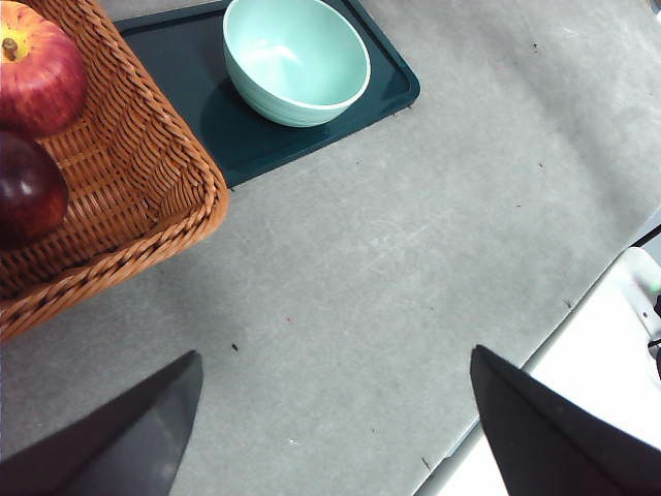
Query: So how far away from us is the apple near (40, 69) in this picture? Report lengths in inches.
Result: The depth is 10.4 inches.
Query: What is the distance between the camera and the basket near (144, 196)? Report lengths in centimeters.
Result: 32.4 centimeters, roughly.
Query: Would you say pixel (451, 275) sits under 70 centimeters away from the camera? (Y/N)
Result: Y
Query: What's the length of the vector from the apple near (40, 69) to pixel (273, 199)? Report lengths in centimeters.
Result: Looks like 17.1 centimeters.
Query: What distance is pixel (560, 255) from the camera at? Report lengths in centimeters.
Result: The depth is 47.6 centimeters.
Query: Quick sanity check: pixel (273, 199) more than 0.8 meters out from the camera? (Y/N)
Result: N
